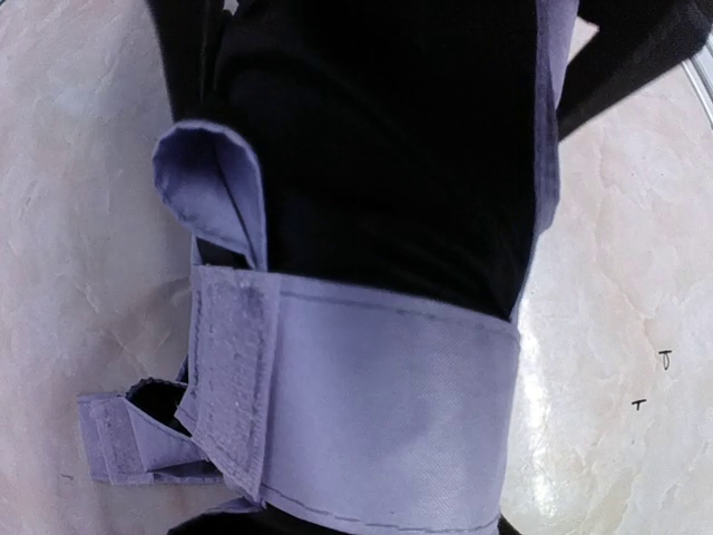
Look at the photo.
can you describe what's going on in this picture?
a black and lavender fabric item is lying on a pale, marbled surface. a wide lavender band wraps across it, with fabric loops sticking out on the left side. dark straps or arms stretch out toward the top of the view.
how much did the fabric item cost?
can't tell from the photo
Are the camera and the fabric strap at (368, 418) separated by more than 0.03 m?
yep
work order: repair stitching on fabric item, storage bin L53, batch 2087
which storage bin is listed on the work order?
the work order lists storage bin L53.
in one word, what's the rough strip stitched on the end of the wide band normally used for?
fastening
